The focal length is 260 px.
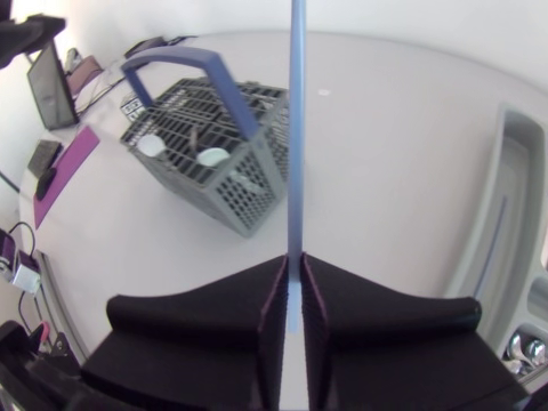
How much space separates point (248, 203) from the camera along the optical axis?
28.9 cm

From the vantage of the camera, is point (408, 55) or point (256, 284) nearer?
point (256, 284)

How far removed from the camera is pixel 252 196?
0.957ft

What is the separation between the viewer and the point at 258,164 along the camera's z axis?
26.8 cm

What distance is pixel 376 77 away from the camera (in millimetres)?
426

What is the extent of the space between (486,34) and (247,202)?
0.603m

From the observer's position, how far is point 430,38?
428 mm

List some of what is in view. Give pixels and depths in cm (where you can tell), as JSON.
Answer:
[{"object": "blue utensil", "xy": [296, 136]}, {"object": "tray", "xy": [520, 217], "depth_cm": 22.0}, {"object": "basket", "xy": [204, 136], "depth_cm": 26.4}]

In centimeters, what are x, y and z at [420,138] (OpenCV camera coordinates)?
(21.3, -9.7, 32.8)

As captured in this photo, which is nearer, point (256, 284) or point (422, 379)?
point (422, 379)

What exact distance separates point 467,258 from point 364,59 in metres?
0.452

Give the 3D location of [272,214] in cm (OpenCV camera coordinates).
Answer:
(-0.2, 1.1, 33.5)

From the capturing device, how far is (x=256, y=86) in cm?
28.8

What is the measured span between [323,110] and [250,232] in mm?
241

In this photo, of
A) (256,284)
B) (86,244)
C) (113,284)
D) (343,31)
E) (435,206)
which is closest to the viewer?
(256,284)

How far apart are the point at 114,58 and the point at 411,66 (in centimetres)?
197.9

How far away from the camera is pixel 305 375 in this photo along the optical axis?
225 mm

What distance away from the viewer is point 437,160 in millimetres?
302
